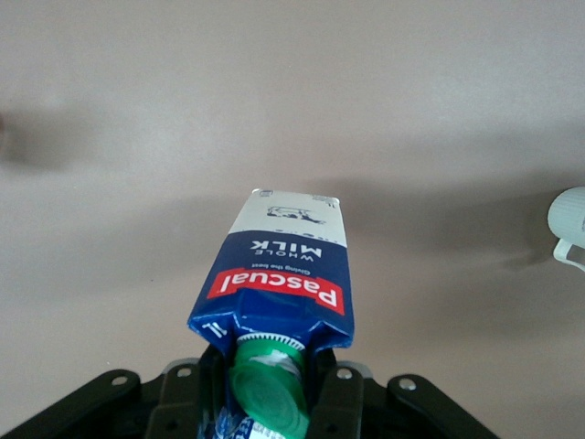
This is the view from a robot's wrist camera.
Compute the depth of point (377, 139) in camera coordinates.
18.2 inches
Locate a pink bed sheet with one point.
I don't see the pink bed sheet anywhere in the frame.
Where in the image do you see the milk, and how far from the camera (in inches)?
(284, 275), 6.0 inches
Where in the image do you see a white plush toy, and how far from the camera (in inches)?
I can't see the white plush toy here.
